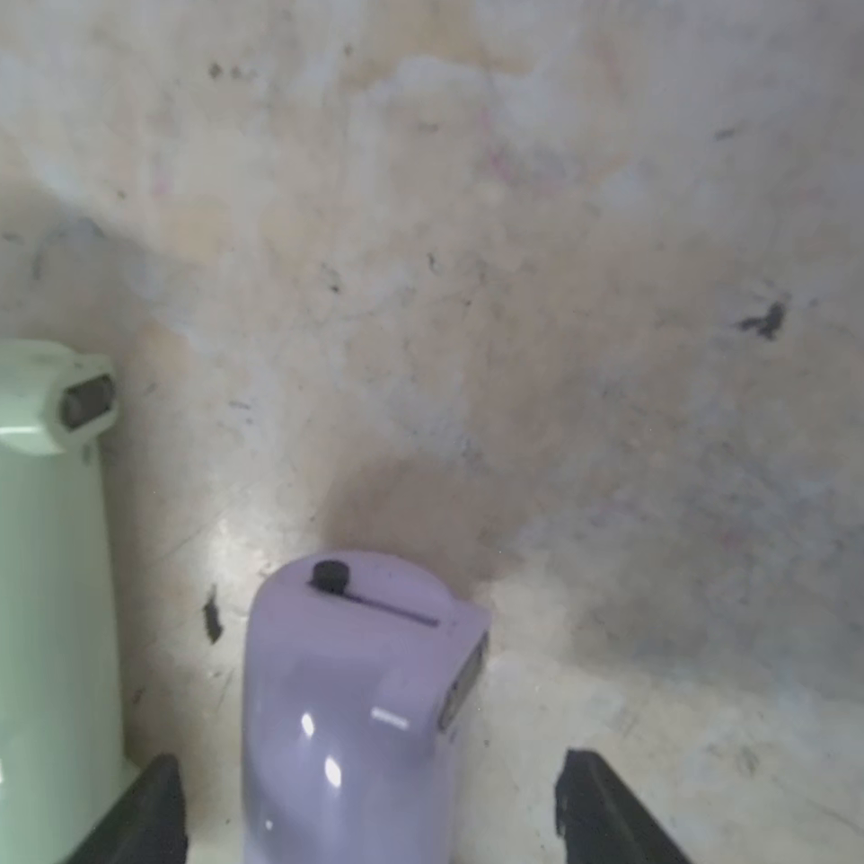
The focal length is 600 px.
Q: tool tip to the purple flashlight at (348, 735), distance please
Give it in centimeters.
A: 1.6 cm
